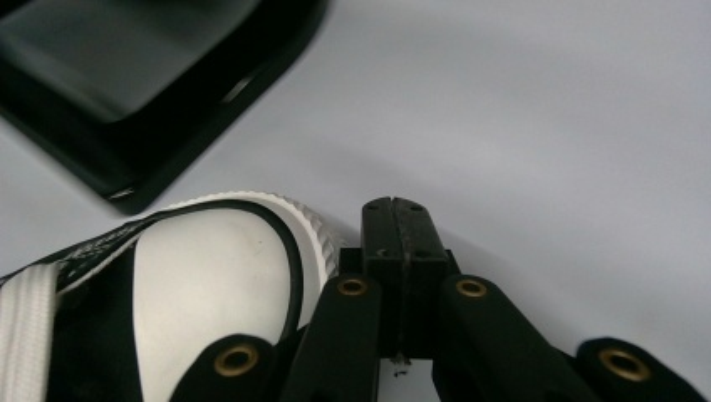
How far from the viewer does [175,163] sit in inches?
6.49

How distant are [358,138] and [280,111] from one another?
0.043m

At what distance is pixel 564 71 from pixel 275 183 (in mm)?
138

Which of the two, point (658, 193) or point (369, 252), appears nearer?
point (369, 252)

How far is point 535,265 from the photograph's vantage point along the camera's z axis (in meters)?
0.124

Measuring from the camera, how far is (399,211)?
0.102 m

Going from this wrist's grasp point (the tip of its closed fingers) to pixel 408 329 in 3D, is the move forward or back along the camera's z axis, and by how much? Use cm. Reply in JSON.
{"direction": "back", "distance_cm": 3.2}

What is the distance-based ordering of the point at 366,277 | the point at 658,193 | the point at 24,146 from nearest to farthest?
1. the point at 366,277
2. the point at 658,193
3. the point at 24,146

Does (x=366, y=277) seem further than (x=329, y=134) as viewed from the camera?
No

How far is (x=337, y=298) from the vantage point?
2.75 inches

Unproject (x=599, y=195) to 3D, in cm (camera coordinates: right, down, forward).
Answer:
(9.0, -0.2, 13.3)

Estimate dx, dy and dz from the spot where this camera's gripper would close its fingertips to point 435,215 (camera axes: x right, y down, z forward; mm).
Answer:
(22, -1, 28)

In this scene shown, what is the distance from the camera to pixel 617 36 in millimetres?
168

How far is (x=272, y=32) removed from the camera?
0.645ft

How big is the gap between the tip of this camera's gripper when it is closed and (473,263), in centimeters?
3.9

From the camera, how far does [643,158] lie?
13.7 centimetres

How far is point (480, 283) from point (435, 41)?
147mm

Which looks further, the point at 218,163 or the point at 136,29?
the point at 136,29

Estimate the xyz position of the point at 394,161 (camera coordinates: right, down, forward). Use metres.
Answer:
(0.017, -0.016, 0.152)

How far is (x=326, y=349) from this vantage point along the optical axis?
0.058m

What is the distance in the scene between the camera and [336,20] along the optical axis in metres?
0.201

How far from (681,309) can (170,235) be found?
153 mm

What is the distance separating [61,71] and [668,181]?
306mm

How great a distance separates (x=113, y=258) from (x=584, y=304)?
0.460 feet

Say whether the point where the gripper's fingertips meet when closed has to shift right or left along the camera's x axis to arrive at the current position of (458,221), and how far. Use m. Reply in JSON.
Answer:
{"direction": "right", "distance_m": 0.030}

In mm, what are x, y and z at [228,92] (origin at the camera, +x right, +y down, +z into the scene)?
(-61, -53, 178)

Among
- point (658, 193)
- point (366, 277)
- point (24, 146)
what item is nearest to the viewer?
point (366, 277)
